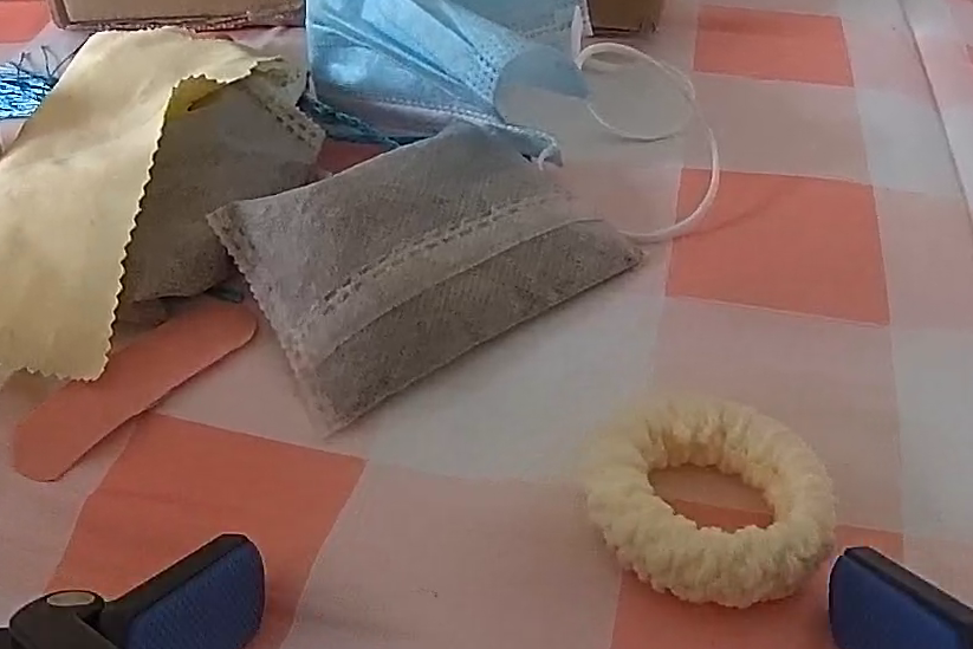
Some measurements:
Q1. For grasp planning, which is the physically smaller object: the cream scrunchie or the grey pouch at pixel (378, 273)?
1. the grey pouch
2. the cream scrunchie
A1. 2.

Q2. Up or down: where is the blue face mask in the image relative to the cream scrunchie?
1. up
2. down
A2. 1.

Q3. Compared to the grey pouch, is the blue face mask down or up on screen?
1. down
2. up
A3. 2.

Q4. Which way does the cream scrunchie need to move, left or right, to be horizontally centred in the photo?
1. right
2. left
A4. 2.

Q5. Someone wants to drag the cream scrunchie to the grey pouch. Do they drag it right or left in the picture?
1. right
2. left
A5. 2.

Q6. Horizontal direction for moving the cream scrunchie to the blue face mask? (left/right)
1. right
2. left
A6. 2.

